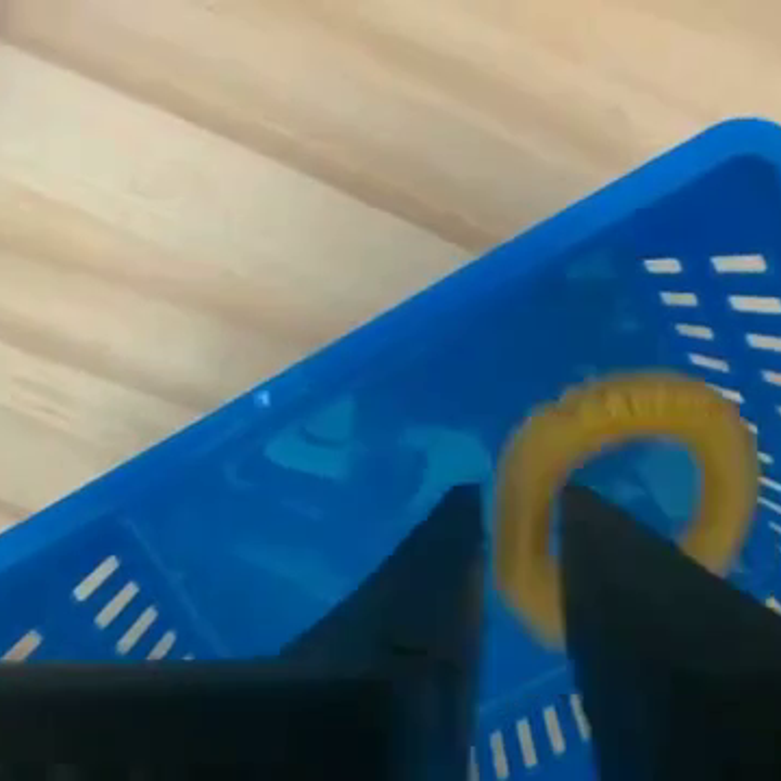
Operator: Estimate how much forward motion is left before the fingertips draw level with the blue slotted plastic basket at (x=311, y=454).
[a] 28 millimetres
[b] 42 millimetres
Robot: b
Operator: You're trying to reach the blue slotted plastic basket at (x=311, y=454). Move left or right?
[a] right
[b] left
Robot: b
